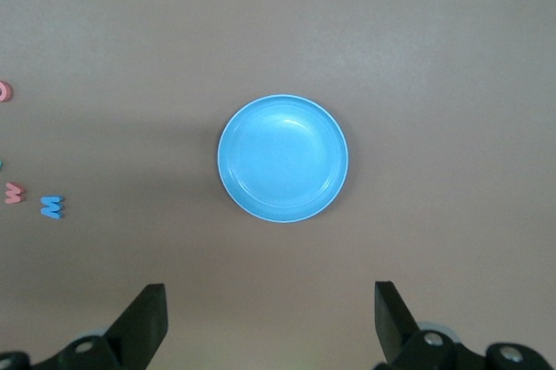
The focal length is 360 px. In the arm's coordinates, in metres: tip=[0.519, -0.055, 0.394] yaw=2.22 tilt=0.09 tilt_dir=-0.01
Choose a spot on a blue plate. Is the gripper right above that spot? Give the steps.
Blue plate: pixel (283, 147)
Where the gripper would land: (298, 150)
Error right in the image ~ -0.023 m
Error up in the image ~ 0.004 m
Image right, in the arm's axes = (cos(yaw), sin(yaw)) = (cos(2.22), sin(2.22)) = (-0.605, 0.797)
Image up, in the arm's axes = (-sin(yaw), cos(yaw)) = (-0.797, -0.605)
Move = error right * image right + error up * image up = -0.023 * (-0.605, 0.797) + 0.004 * (-0.797, -0.605) = (0.011, -0.021) m
New position = tip + move = (0.519, -0.055) + (0.011, -0.021) = (0.530, -0.076) m
Distance to move = sqrt(0.011**2 + (-0.021)**2) = 0.024 m
Lined up (within 0.02 m)? 0.024 >= 0.02, so no
